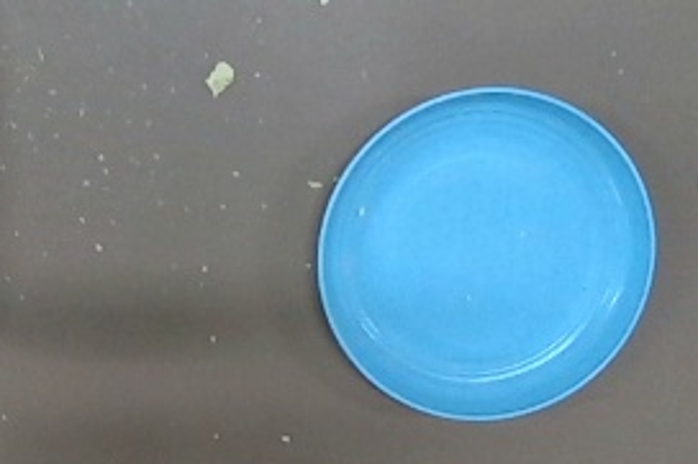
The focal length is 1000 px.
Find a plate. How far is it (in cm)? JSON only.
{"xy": [486, 244], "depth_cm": 60.0}
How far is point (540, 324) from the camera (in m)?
0.609
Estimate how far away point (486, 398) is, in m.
0.610
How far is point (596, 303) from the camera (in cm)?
60.4
